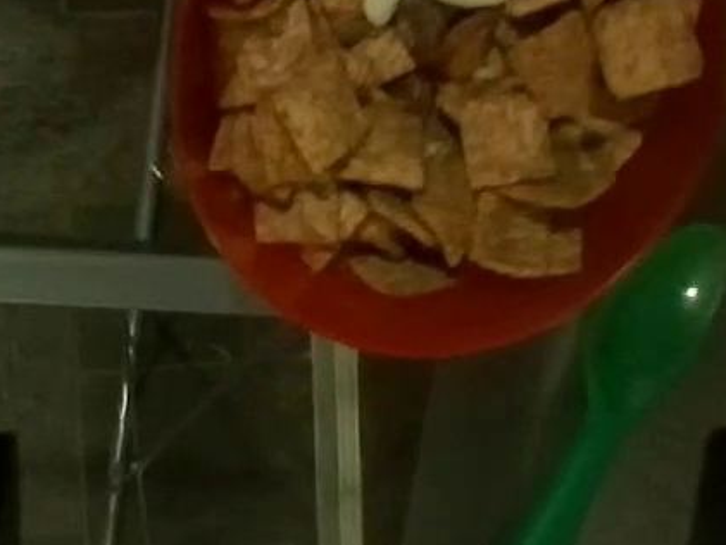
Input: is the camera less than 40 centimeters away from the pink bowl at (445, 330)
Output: Yes.
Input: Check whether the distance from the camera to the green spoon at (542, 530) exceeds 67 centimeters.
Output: No.
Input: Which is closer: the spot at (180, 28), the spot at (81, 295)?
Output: The spot at (180, 28).
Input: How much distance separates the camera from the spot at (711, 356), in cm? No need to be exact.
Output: 39 centimeters.
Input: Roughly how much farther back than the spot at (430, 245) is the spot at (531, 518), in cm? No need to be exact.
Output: 9 centimeters.
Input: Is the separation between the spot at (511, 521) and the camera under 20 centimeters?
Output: No.
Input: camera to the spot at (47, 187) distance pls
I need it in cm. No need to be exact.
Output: 105 centimeters.
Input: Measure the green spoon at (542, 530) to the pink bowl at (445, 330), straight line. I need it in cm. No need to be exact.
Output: 12 centimeters.
